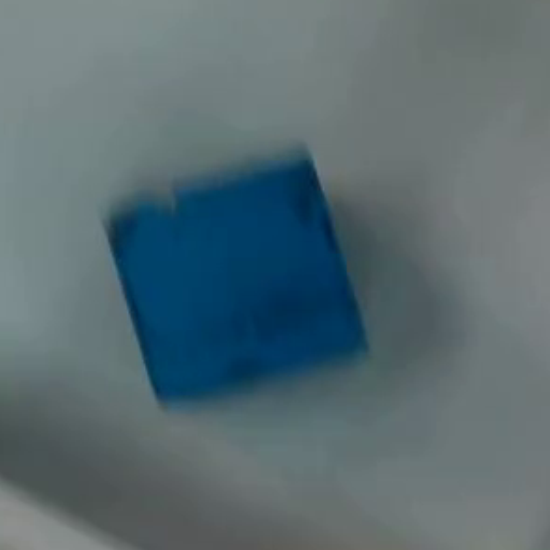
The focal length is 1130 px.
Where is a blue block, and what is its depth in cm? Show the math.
Pixel: (232, 271)
Opposite edges: (129, 308), (338, 248)
Size in the image = √((338 - 129)² + (308 - 248)²) = 217 px
Real size ≈ 4.9 cm
Depth = focal length · real size / size in the image = 1130 · 4.9 / 217 = 25.5 cm
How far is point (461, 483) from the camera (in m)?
0.311
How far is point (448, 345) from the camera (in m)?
0.317
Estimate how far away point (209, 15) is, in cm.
33.4
